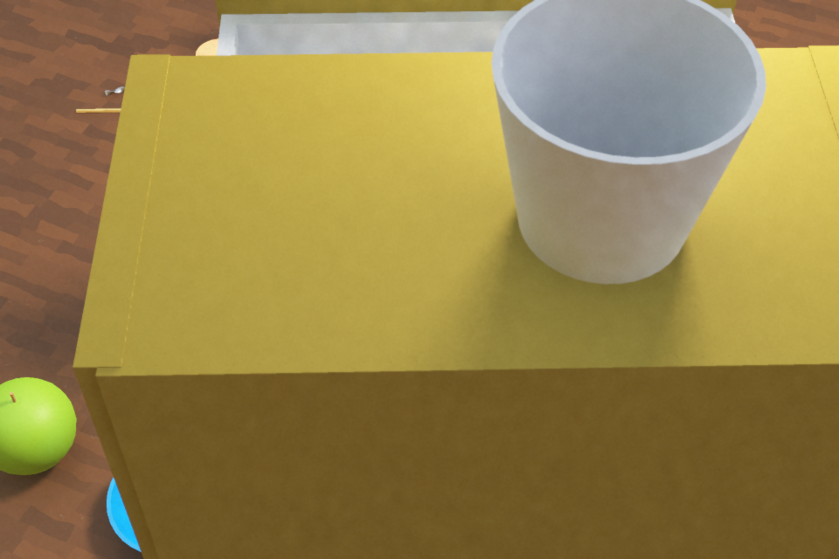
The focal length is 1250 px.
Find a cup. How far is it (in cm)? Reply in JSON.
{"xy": [620, 107], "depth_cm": 47.8}
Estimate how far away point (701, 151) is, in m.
0.394
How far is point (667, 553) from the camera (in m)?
0.545
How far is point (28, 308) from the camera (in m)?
1.061
